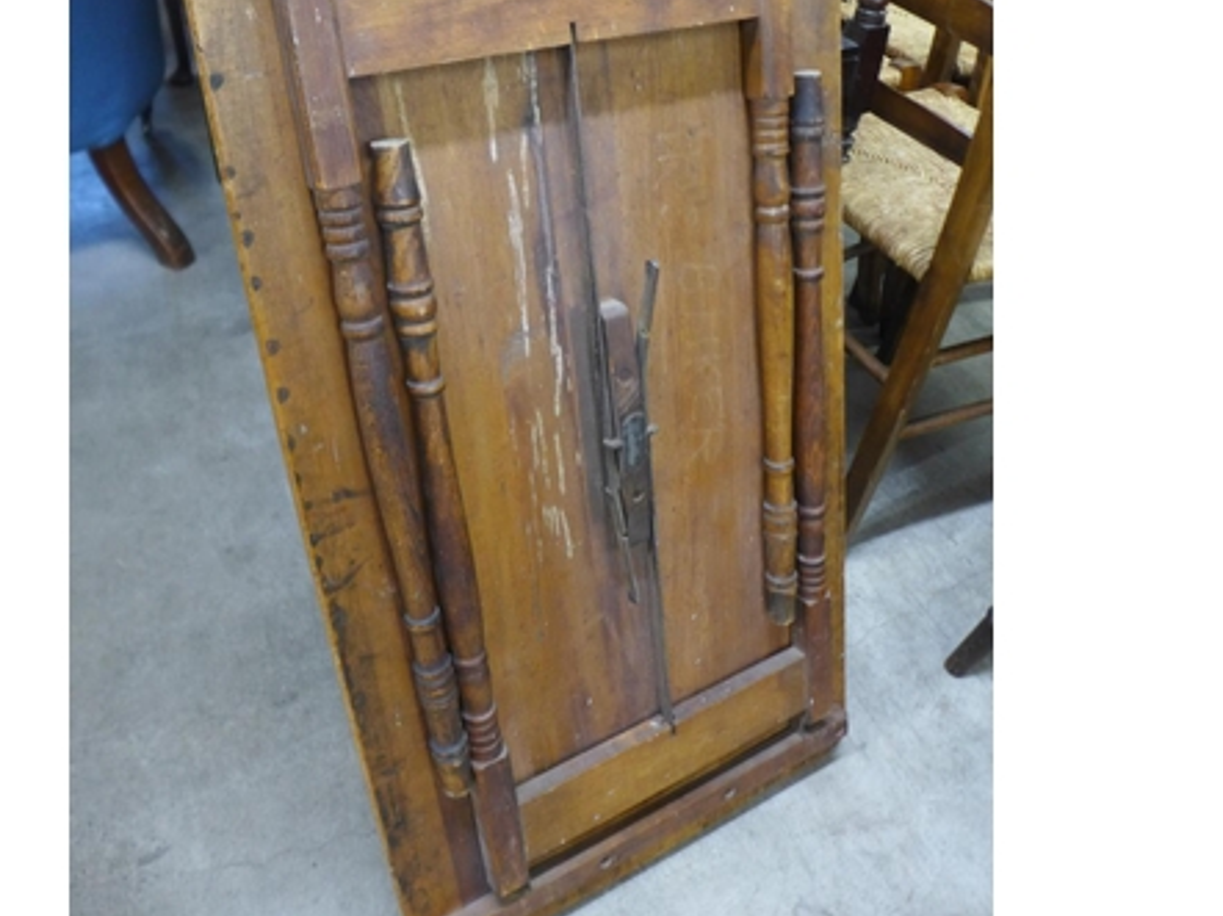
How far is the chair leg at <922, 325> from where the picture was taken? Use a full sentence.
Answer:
Measured from the camera, the chair leg at <922, 325> is 4.7 feet away.
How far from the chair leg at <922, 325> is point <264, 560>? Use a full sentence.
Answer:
Taking depth into account, point <264, 560> and the chair leg at <922, 325> are 2.6 feet apart.
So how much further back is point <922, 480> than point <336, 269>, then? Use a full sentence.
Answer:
Point <922, 480> is farther from the camera than point <336, 269> by 2.4 feet.
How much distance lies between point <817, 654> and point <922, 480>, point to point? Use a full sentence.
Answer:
distance from point <817, 654> to point <922, 480> is roughly 1.6 feet
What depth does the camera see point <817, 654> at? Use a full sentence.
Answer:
Point <817, 654> has a depth from the camera of 4.3 feet.
